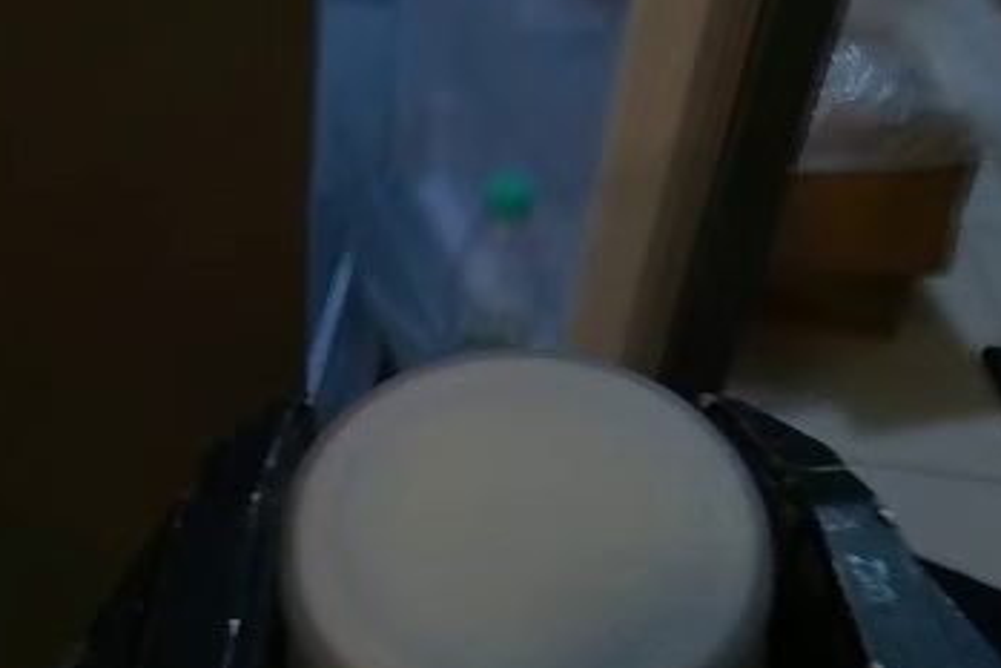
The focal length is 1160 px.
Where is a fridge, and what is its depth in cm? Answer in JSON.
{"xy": [643, 90], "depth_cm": 56.4}
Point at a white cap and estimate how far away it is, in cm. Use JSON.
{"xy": [529, 563], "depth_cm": 8.1}
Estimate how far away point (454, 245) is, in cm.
101.7
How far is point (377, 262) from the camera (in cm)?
106.9
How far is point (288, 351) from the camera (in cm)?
67.2
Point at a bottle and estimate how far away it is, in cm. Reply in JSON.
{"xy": [497, 299], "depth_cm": 94.3}
